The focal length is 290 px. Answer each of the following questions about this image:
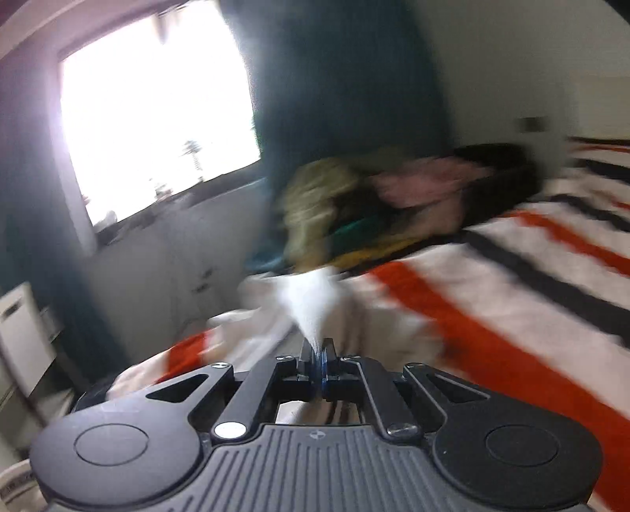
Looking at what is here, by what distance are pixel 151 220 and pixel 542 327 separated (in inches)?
66.53

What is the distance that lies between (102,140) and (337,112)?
142.7cm

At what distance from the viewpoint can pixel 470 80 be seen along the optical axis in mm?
1399

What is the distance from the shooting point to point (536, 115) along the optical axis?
1.110 meters

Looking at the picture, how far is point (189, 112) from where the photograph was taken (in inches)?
55.07

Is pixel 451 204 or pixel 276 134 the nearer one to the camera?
pixel 451 204

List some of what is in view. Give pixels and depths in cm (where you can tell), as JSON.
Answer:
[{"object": "dark teal curtain", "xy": [335, 79], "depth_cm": 139.1}, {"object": "cream garment", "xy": [315, 303]}, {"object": "bright window", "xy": [158, 114]}]

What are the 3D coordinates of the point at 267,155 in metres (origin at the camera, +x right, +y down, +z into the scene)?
(-0.273, -0.607, 1.376)

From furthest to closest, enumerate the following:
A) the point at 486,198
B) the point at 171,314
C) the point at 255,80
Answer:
the point at 171,314, the point at 255,80, the point at 486,198

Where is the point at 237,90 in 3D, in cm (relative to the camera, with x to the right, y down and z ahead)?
(-49.6, -109.3, 142.7)

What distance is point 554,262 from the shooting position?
0.400m

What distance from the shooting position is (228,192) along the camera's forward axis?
1472mm

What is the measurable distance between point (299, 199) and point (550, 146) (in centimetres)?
141.4

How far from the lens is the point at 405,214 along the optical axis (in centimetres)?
119.8

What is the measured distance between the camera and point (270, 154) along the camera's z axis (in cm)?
138.1

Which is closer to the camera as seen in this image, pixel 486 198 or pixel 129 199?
pixel 486 198

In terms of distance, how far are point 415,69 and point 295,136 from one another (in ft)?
3.290

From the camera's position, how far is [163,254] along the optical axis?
142.8 centimetres
